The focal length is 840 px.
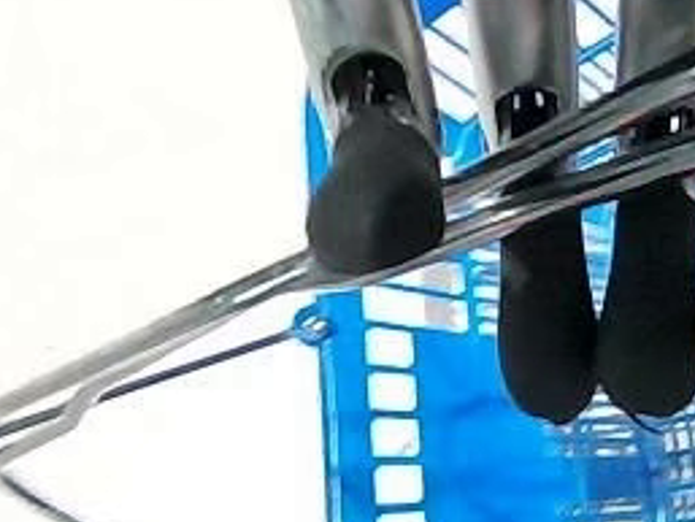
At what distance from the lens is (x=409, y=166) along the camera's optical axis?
11.0cm

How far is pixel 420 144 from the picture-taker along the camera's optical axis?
0.375 ft

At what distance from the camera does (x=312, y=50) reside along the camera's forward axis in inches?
4.94

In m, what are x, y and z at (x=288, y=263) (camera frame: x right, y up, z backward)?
(-0.009, -0.001, -0.140)

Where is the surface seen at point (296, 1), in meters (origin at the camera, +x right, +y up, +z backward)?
(-0.006, 0.034, -0.121)

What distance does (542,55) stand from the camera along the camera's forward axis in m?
0.13

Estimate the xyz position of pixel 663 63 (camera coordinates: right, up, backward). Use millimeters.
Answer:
(43, 27, -112)

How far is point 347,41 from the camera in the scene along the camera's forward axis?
121 mm

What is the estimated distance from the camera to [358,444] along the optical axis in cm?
29.8

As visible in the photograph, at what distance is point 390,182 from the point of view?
0.354 ft

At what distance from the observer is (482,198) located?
12.6 cm

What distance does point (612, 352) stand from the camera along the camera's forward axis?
0.13 m
